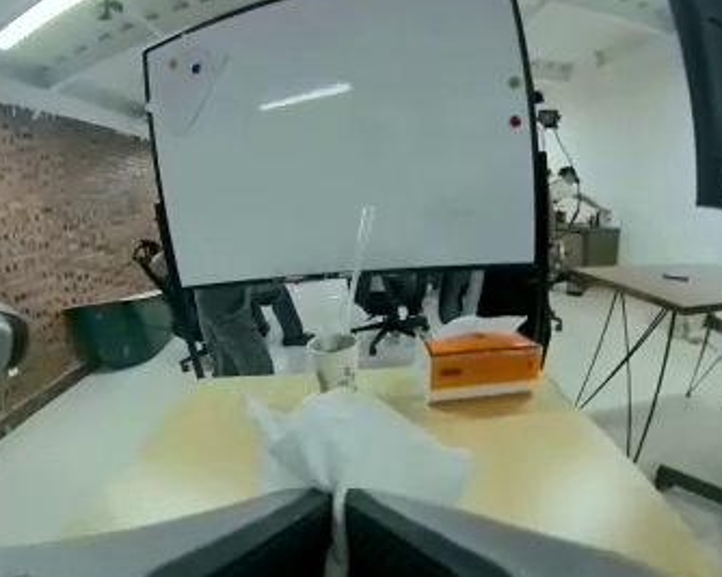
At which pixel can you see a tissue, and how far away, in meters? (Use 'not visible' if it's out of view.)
column 349, row 441, 0.1 meters
